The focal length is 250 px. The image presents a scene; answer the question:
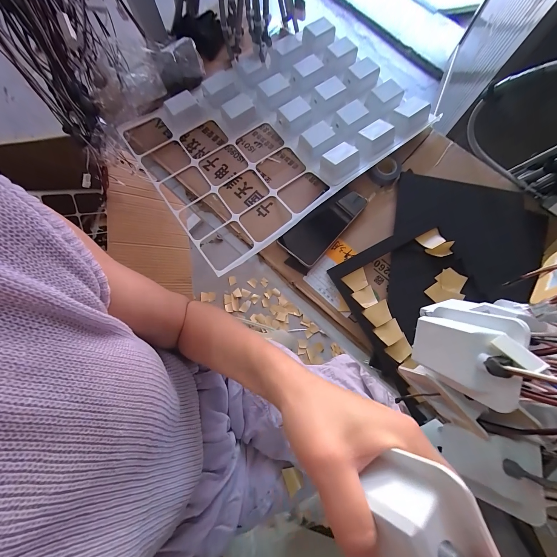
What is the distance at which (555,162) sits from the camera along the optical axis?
0.400 meters

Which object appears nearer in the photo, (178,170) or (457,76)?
(178,170)

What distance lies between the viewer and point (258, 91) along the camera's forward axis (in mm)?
478

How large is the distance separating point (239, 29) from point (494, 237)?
593mm

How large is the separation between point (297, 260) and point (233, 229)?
0.418 feet

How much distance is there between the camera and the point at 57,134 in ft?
1.845

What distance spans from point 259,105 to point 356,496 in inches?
23.69

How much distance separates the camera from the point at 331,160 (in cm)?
42.5

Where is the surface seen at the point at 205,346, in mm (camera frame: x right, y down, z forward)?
(-88, 83, 303)

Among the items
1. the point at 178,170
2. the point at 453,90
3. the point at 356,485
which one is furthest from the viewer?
the point at 453,90

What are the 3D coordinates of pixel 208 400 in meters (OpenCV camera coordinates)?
(-0.097, 0.170, 0.348)

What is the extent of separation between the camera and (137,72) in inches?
18.10

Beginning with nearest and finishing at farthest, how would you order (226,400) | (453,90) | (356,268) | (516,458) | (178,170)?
1. (516,458)
2. (226,400)
3. (356,268)
4. (178,170)
5. (453,90)

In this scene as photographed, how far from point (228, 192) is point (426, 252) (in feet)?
1.177

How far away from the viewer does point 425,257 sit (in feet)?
1.361

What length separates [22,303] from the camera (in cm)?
14.9

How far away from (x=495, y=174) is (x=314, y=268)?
396 mm

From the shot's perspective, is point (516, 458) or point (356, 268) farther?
point (356, 268)

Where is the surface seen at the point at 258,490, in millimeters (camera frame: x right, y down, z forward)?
(-30, 317, 374)

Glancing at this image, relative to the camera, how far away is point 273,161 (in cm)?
47.0

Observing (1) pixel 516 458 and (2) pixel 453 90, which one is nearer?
(1) pixel 516 458

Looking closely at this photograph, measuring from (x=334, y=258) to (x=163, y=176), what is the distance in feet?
1.169

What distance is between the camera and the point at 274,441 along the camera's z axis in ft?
1.245
